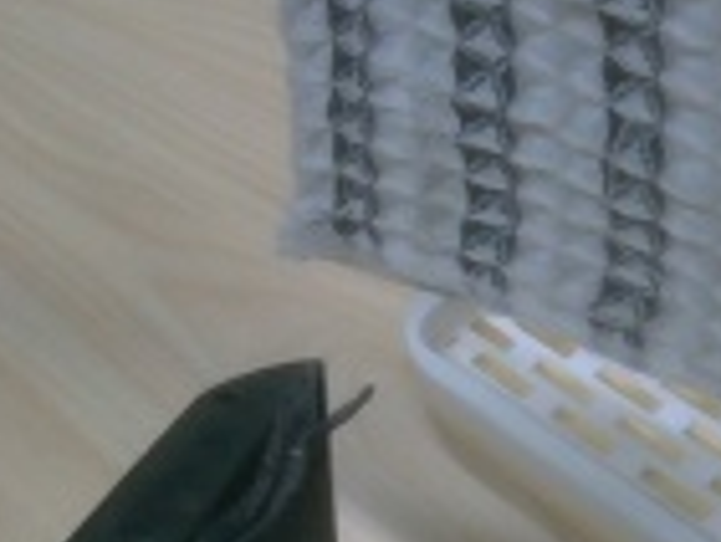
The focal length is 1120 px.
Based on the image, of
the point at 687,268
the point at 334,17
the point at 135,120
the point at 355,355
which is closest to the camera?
the point at 687,268

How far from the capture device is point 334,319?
0.36 meters

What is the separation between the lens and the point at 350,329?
1.164 ft

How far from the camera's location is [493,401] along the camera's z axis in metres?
0.29

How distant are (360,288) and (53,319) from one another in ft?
0.34

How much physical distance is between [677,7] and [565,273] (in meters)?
0.07

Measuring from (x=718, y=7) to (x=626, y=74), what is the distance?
0.03 meters

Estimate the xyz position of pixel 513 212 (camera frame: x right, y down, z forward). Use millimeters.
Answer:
(32, -12, 231)

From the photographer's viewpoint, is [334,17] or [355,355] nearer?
[334,17]

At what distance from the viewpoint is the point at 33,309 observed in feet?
1.30

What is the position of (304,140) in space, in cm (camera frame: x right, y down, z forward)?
(-1.1, -2.9, 25.6)

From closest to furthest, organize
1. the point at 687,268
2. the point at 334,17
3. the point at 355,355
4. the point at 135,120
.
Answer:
the point at 687,268 → the point at 334,17 → the point at 355,355 → the point at 135,120

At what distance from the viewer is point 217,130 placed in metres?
0.45

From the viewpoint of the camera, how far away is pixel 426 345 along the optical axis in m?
0.31

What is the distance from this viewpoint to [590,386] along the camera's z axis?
0.980 feet

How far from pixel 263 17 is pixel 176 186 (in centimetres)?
11.1

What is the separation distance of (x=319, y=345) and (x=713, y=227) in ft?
0.58

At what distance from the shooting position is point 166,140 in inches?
17.76

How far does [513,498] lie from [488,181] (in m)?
0.10

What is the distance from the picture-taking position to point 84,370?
370 millimetres

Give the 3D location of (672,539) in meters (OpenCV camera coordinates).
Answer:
(0.071, 0.061, 0.244)

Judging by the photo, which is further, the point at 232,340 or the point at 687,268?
the point at 232,340

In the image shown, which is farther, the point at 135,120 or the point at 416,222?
the point at 135,120
